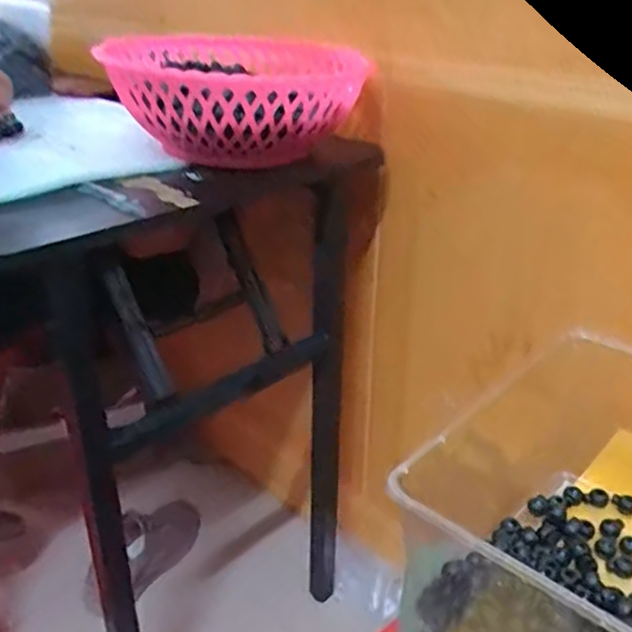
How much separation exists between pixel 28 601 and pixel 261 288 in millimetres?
581

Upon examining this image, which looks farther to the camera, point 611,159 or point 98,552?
point 98,552

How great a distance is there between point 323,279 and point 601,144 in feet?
1.30

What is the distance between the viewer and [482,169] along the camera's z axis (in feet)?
2.56

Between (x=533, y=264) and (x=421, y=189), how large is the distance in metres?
0.17

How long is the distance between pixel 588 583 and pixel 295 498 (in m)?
0.79

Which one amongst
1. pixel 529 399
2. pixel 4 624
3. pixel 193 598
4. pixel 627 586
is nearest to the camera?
pixel 627 586

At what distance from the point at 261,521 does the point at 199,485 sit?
0.14 m

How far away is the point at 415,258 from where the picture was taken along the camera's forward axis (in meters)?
0.90

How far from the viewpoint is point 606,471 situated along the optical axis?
26.09 inches

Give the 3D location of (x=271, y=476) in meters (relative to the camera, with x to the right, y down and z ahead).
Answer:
(-0.082, 0.299, 1.253)

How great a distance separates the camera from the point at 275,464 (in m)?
1.24

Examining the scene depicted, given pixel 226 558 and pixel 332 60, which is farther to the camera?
pixel 226 558

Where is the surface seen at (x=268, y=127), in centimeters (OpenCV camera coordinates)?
(-4.9, -19.5, 69.7)

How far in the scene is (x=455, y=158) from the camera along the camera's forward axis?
2.618 ft

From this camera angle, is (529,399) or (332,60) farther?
(332,60)

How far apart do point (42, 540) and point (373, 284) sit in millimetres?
604

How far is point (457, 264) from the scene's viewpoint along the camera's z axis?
857mm

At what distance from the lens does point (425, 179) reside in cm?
84.3

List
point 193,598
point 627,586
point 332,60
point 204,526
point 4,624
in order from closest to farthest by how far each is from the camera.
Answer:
point 627,586 < point 332,60 < point 4,624 < point 193,598 < point 204,526

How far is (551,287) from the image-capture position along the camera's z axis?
768 mm

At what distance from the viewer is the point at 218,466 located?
1.23 meters

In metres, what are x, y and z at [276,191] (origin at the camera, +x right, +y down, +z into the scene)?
(-0.048, -0.149, 0.810)
